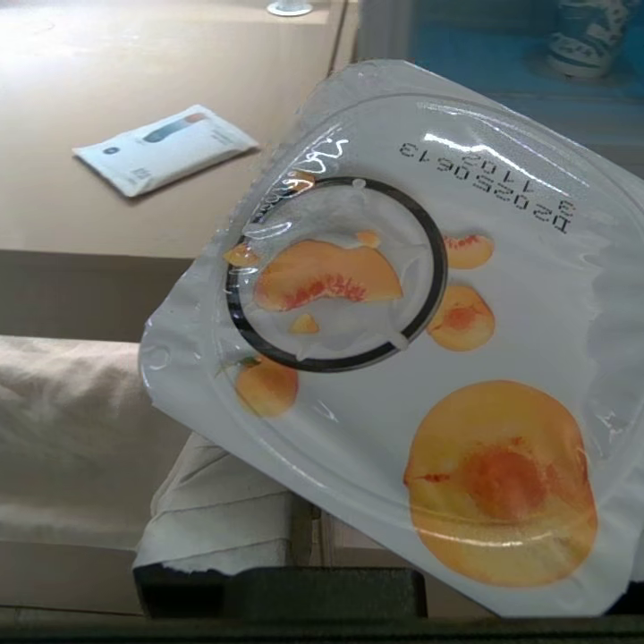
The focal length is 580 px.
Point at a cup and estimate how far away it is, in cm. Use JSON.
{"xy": [586, 38], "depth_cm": 45.5}
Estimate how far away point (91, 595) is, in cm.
97.2
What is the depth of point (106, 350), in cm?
73.1
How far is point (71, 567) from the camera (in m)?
0.877
